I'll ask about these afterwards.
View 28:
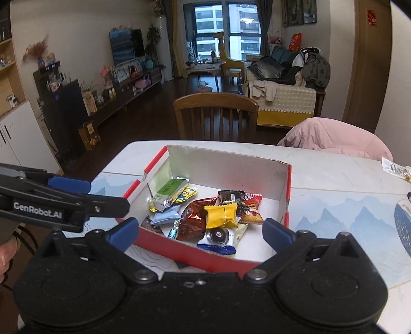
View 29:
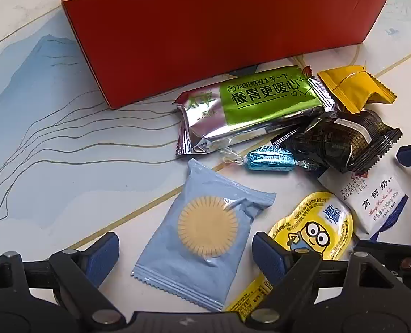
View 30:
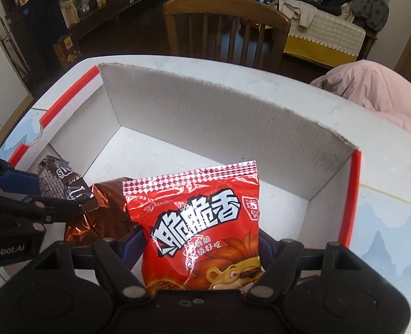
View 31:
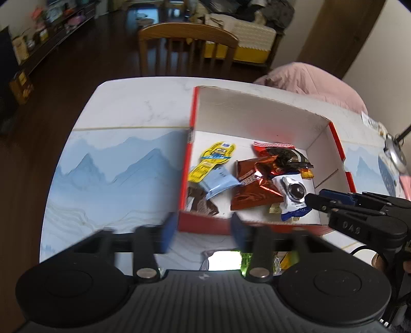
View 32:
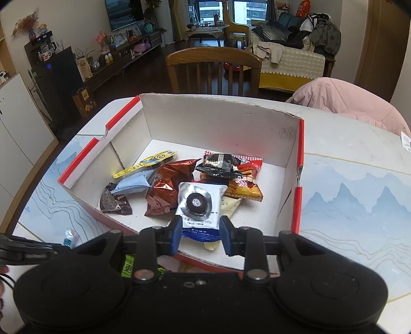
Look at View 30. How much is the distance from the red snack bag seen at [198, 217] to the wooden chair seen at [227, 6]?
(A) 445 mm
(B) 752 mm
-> (B) 752 mm
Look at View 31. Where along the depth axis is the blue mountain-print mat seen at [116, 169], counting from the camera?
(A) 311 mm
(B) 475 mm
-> (A) 311 mm
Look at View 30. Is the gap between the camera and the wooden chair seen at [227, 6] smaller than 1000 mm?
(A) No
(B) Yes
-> (B) Yes
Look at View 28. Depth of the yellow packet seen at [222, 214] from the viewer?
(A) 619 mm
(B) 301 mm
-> (B) 301 mm
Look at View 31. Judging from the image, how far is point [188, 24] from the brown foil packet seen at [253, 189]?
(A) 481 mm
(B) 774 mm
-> (B) 774 mm
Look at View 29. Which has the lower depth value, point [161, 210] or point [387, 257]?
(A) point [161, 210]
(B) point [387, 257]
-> (B) point [387, 257]
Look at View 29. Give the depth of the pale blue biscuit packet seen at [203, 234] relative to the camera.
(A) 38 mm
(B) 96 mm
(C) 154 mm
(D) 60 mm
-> (C) 154 mm
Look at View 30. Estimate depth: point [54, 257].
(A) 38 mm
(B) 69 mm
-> (B) 69 mm
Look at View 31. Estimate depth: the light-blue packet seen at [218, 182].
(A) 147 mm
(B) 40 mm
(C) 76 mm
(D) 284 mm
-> (D) 284 mm
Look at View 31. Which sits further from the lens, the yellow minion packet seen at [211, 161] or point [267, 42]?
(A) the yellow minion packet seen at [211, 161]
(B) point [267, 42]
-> (B) point [267, 42]
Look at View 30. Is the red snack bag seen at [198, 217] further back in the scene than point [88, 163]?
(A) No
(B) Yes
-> (A) No
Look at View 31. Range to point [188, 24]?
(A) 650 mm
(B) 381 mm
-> (A) 650 mm
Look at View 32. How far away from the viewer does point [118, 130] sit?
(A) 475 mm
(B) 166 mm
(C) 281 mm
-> (C) 281 mm
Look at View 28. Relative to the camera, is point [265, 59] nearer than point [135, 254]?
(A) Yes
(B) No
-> (B) No
